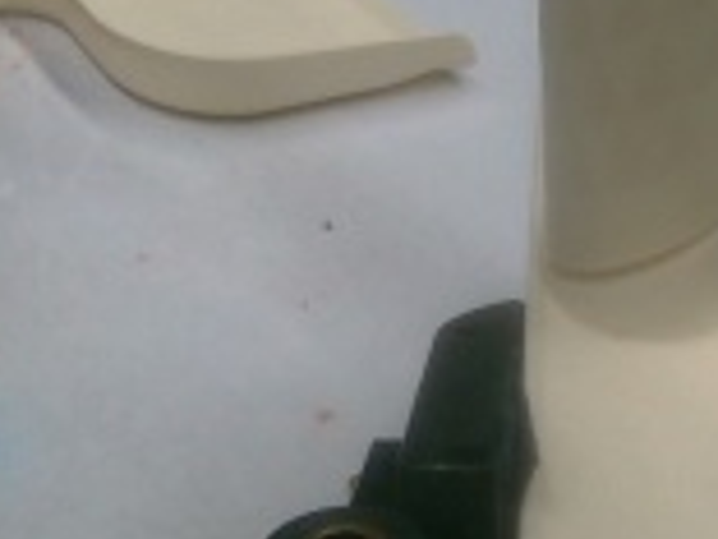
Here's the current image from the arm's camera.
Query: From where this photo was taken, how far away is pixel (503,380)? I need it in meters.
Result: 0.092m
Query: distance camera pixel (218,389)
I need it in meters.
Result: 0.206m
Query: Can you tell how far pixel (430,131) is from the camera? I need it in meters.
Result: 0.291m
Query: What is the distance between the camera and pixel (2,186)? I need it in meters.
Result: 0.250m
